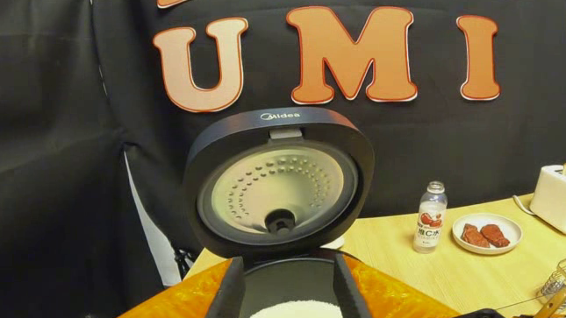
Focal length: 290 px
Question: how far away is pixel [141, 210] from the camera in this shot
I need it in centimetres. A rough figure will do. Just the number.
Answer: 109

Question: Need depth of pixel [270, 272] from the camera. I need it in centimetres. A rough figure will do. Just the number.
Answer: 43

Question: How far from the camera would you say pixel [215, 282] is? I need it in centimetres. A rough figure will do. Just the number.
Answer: 12

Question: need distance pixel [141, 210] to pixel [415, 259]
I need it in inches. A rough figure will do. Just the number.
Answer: 42

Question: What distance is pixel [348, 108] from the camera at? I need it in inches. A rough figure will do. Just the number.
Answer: 30

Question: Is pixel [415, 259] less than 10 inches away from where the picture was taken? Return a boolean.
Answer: false

